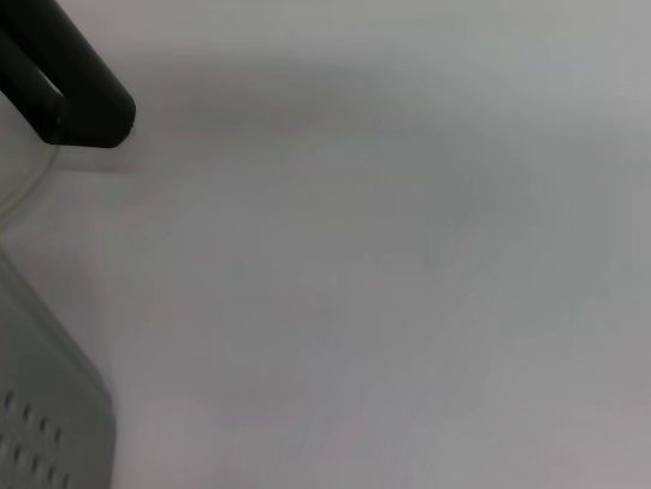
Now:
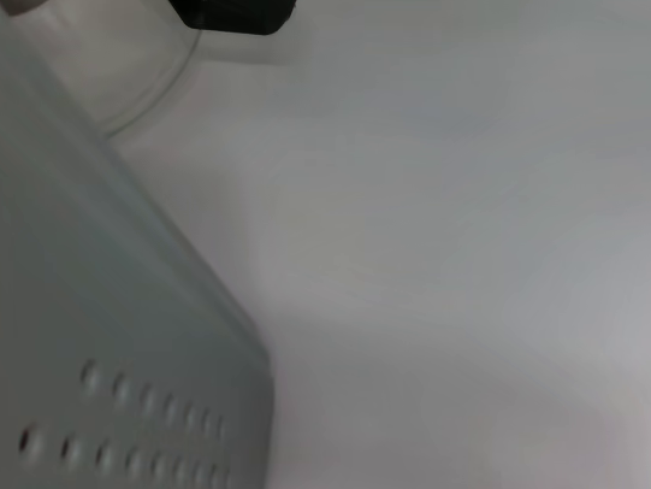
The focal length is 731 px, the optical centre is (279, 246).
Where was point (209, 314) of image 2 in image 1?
[48, 342]
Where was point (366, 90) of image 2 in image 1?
[193, 190]
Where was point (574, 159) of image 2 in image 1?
[348, 235]
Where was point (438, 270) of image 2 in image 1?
[250, 324]
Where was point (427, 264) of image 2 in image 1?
[242, 319]
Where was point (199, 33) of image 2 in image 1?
[56, 148]
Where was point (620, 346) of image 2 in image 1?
[384, 370]
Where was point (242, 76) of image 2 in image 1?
[93, 182]
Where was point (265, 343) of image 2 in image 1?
[110, 393]
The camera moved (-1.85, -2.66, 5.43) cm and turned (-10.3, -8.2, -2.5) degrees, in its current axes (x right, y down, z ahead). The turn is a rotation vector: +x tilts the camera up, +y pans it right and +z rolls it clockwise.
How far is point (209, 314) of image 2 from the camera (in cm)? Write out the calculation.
In image 1: (48, 342)
Lens distortion: small
With the camera's turn undone = (48, 342) rotated by (10.3, 8.2, 2.5) degrees = (159, 201)
Disparity in y = 201 − 314 = -113 px
Pixels from centre = 201 − 246 = -45 px
Depth = (focal length × move down − pixels from centre × move ahead) ÷ disparity = (731 × (-2.66) − (-45) × 5.43) ÷ (-113) = (-1944.46 − (-244.35)) ÷ (-113) = -1700.11 ÷ (-113) = 15.0 cm
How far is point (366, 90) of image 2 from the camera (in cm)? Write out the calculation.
In image 1: (193, 190)
Lens distortion: small
With the camera's turn undone = (193, 190) rotated by (10.3, 8.2, 2.5) degrees = (303, 54)
Disparity in x = 303 − 366 = -63 px
Pixels from centre = 303 − 279 = 24 px
Depth = (focal length × move right − pixels from centre × move ahead) ÷ disparity = (731 × (-1.85) − 24 × 5.43) ÷ (-63) = (-1352.35 − 130.32) ÷ (-63) = -1482.67 ÷ (-63) = 23.5 cm
